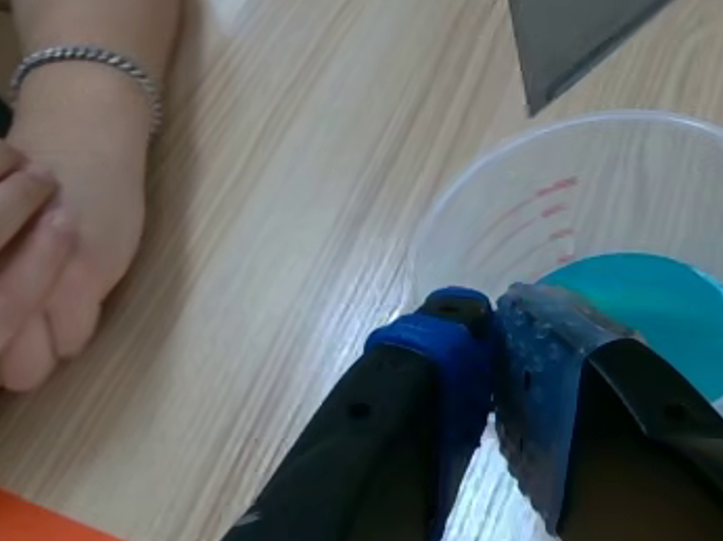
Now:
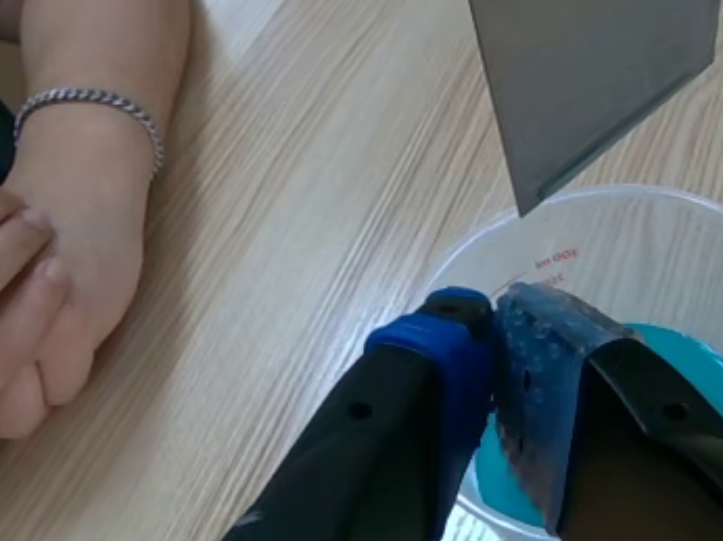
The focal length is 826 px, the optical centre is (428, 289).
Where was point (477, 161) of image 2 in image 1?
[471, 111]
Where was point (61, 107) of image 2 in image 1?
[58, 65]
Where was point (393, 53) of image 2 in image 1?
[385, 9]
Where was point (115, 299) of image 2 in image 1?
[120, 251]
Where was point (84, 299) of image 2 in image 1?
[90, 250]
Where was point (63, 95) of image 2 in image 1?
[60, 53]
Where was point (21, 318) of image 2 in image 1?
[29, 267]
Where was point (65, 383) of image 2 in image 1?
[73, 334]
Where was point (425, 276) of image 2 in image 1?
[425, 217]
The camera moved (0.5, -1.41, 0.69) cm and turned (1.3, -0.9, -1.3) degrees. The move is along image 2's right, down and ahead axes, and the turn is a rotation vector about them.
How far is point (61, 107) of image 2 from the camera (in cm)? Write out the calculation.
Same point in image 1: (58, 65)
Lens distortion: small
With the camera's turn undone = (58, 65) rotated by (-1.3, 0.9, 1.3) degrees = (80, 78)
Shift in y = 78 - 107 = -29 px
Pixels from centre = 78 - 289 = -211 px
Depth = (focal length * move down - pixels from centre * move ahead) / shift = (826 * (-1.41) - (-211) * 0.69) / (-29) = (-1164.66 - (-145.59)) / (-29) = -1019.07 / (-29) = 35.1 cm
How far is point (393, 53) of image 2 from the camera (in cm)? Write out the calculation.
Same point in image 1: (385, 9)
Lens distortion: small
With the camera's turn undone = (385, 9) rotated by (-1.3, 0.9, 1.3) degrees = (404, 29)
Shift in y = 29 - 53 = -24 px
Pixels from centre = 29 - 289 = -260 px
Depth = (focal length * move down - pixels from centre * move ahead) / shift = (826 * (-1.41) - (-260) * 0.69) / (-24) = (-1164.66 - (-179.4)) / (-24) = -985.26 / (-24) = 41.1 cm
